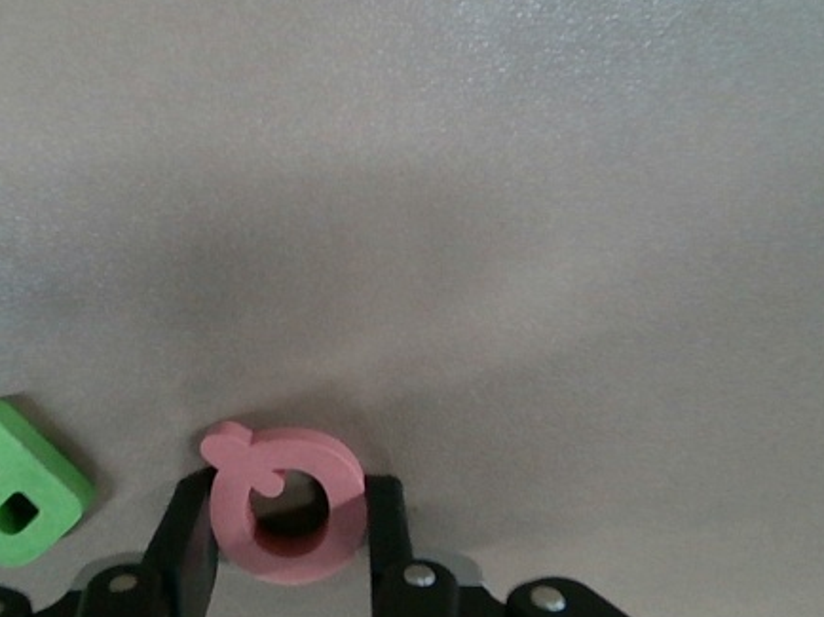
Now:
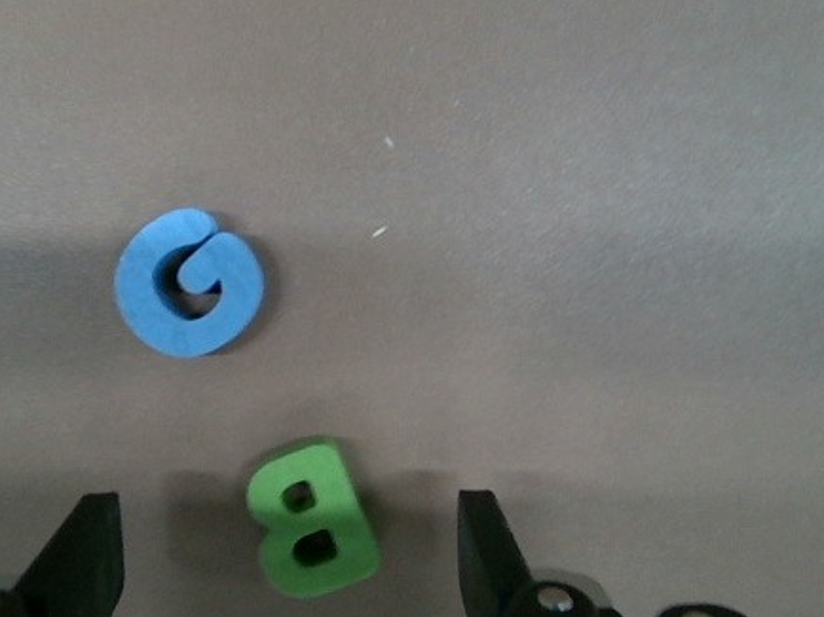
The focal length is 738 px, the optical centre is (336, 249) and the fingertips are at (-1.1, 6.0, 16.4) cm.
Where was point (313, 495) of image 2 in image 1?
out of view
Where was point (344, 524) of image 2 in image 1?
[33, 482]
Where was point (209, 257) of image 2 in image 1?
out of view
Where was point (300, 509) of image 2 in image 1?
out of view
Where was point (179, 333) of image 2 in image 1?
out of view
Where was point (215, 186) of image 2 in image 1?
out of view
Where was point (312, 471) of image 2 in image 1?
out of view
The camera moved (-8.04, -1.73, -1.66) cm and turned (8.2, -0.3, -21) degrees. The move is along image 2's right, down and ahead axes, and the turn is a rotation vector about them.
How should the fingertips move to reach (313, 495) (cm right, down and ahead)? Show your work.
Same point in image 1: out of view, so can't triangulate
Depth by eye ≈ 16.5 cm
Right of the camera = (x − centre x) × depth ÷ focal length = (313 − 336) × 16.5 ÷ 738 = -0.5 cm
Down from the camera = (y − centre y) × depth ÷ focal length = (495 − 249) × 16.5 ÷ 738 = 5.5 cm
From the fingertips = (right, down, depth) − fingertips = (-0.5, 5.5, 16.5) − (-1.1, 6.0, 16.4) = (0.6, -0.5, 0.1) cm
Would the fingertips close on that exact spot? yes
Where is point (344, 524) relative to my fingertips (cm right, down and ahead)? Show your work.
Same point in image 1: (33, 482)
Lens distortion: small
With the camera's turn undone = (33, 482) rotated by (-8.2, 0.3, 21) degrees = (-62, 469)
Disparity in x = -62 − 344 = -406 px
Pixels from centre = -62 − 336 = -398 px
Depth = (focal length × move right − pixels from centre × move ahead) ÷ disparity = (738 × (-8.04) − (-398) × (-1.66)) ÷ (-406) = (-5933.52 − 660.68) ÷ (-406) = -6594.2 ÷ (-406) = 16.2 cm
Right of the camera = (x − centre x) × depth ÷ focal length = (344 − 336) × 16.2 ÷ 738 = 0.2 cm
Down from the camera = (y − centre y) × depth ÷ focal length = (524 − 249) × 16.2 ÷ 738 = 6.0 cm
From the fingertips = (right, down, depth) − fingertips = (0.2, 6.0, 16.2) − (-1.1, 6.0, 16.4) = (1.3, 0.0, -0.2) cm
Would the fingertips close on that exact spot? yes
